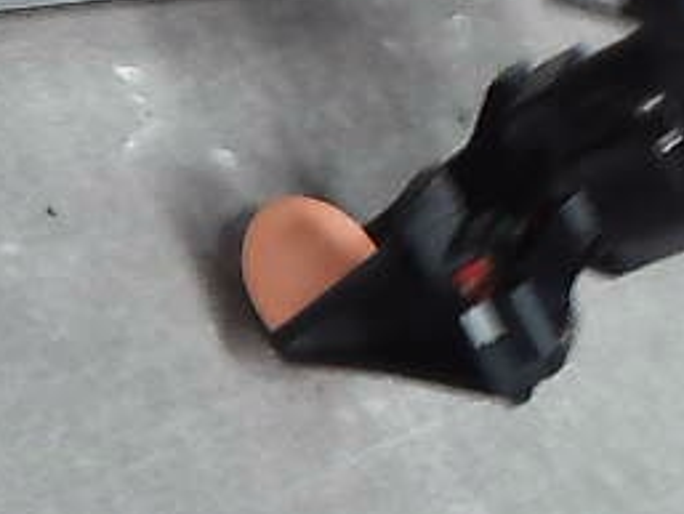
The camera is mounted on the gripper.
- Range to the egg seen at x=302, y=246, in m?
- I'd say 0.38 metres.
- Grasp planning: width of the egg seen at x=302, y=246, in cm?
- Close to 4 centimetres.
